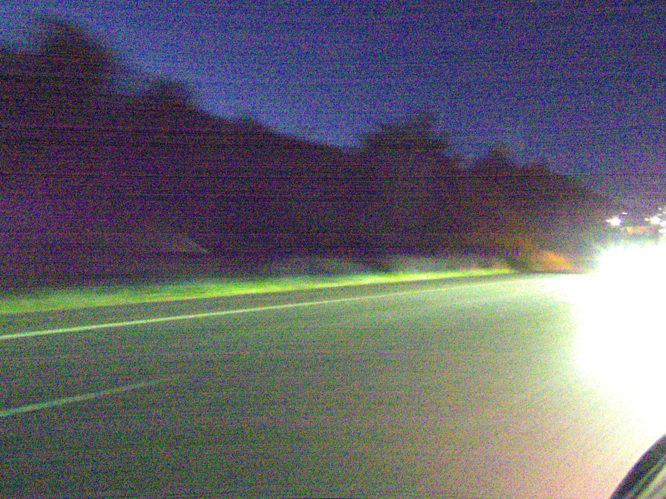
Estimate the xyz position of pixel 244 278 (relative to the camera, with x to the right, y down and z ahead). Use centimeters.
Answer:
(-291, 91, 1353)

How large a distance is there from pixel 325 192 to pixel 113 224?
1266 centimetres

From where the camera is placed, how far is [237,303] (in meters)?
10.6

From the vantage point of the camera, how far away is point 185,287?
11953 millimetres

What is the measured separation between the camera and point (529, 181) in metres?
44.9

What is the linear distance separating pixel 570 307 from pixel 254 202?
13240mm

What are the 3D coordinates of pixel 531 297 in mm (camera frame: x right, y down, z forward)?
(5865, 1362, 12296)

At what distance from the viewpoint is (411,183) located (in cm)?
2857

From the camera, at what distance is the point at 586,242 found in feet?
148

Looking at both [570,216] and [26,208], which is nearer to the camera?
[26,208]

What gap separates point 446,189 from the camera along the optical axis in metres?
31.6

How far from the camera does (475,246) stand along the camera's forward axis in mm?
29948

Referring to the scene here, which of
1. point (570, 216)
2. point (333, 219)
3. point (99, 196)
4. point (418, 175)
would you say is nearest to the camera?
point (99, 196)

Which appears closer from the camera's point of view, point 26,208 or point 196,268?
point 196,268

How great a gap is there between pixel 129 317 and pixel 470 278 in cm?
1496

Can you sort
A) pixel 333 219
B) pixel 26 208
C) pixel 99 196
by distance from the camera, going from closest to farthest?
pixel 26 208 → pixel 99 196 → pixel 333 219

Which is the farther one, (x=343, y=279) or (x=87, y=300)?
(x=343, y=279)

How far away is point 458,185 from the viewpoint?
33.1 meters

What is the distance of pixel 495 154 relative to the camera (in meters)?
40.9

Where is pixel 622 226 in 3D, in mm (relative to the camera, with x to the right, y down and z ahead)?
(18175, -1364, 26075)

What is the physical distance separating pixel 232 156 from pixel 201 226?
457 centimetres

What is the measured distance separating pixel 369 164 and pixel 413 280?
9481 mm

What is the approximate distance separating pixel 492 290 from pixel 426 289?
2234 mm
